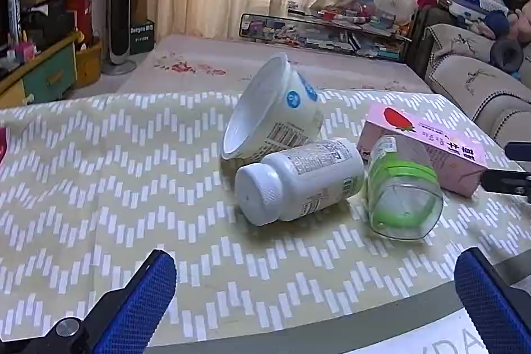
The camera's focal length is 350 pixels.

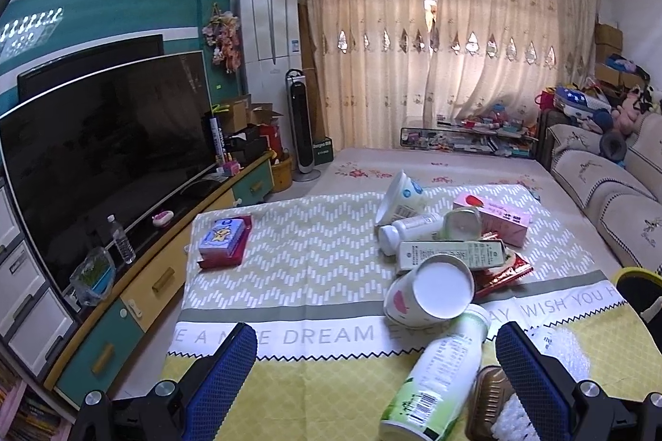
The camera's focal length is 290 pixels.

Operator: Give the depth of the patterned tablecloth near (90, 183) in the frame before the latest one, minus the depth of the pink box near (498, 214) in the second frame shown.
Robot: -19.1 cm.
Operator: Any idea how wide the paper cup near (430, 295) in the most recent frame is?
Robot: 5.1 cm.
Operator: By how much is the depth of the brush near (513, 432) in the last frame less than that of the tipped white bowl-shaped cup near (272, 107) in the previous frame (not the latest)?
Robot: 7.6 cm.
